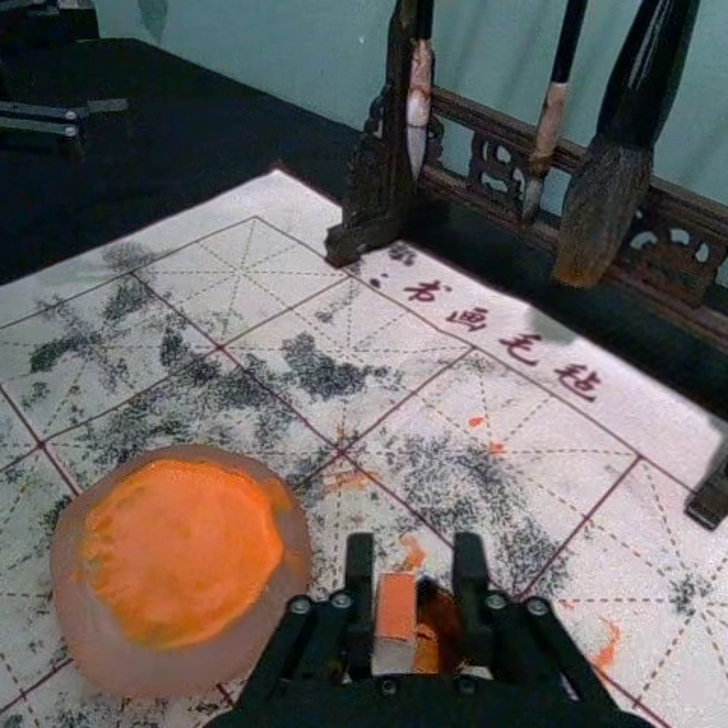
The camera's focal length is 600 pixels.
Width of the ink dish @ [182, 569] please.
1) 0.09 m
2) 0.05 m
1) 0.09 m
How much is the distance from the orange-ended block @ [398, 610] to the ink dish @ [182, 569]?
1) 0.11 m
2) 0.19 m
1) 0.11 m
